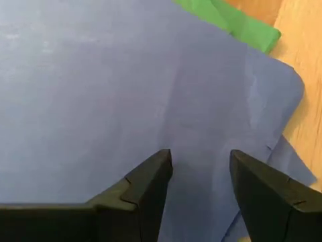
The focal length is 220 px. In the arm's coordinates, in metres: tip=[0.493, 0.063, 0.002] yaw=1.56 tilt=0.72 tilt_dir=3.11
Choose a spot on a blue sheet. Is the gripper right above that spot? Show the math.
Blue sheet: at (62, 87)
Where the gripper would land: (197, 163)
Error right in the picture ≈ -0.077 m
Error up in the picture ≈ 0.043 m
Picture right, in the arm's axes = (cos(yaw), sin(yaw)) = (cos(1.56), sin(1.56)) = (0.011, 1.000)
Picture up, in the arm's axes = (-sin(yaw), cos(yaw)) = (-1.000, 0.011)
Move = error right × picture right + error up × picture up = -0.077 × (0.011, 1.000) + 0.043 × (-1.000, 0.011) = (-0.044, -0.077) m
Goal = tip + move = (0.493, 0.063) + (-0.044, -0.077) = (0.449, -0.014) m
Distance to move = √((-0.044)² + (-0.077)²) = 0.089 m
Lined up (within 0.02 m)? 0.089 ≥ 0.02, so no
